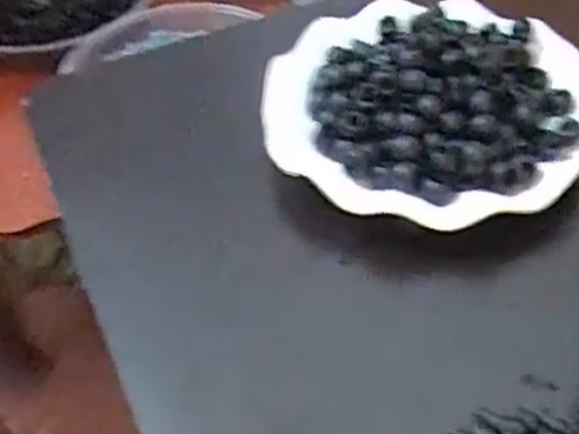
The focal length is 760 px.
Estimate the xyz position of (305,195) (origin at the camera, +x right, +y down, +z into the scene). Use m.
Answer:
(0.009, -0.011, 0.398)

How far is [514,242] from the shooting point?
14.51 inches

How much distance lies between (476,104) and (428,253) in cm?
8.0

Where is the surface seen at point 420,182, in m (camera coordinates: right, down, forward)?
(0.066, -0.017, 0.373)

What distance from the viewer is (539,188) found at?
370 mm

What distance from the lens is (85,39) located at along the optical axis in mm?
861

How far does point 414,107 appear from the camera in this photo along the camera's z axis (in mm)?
385

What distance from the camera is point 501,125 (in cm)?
37.6

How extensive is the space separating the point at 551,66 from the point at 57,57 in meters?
0.585

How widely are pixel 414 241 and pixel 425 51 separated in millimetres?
108

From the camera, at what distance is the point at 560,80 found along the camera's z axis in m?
0.411

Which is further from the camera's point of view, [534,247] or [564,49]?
[564,49]

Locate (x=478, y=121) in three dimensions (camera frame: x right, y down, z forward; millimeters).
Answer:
(95, -48, 371)

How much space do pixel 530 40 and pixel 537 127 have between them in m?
0.083

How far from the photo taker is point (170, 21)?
841mm

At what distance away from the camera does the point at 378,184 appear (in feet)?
1.251

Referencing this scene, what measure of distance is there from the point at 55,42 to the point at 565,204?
64.9 centimetres

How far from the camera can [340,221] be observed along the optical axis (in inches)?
15.11

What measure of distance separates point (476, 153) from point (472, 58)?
62 millimetres
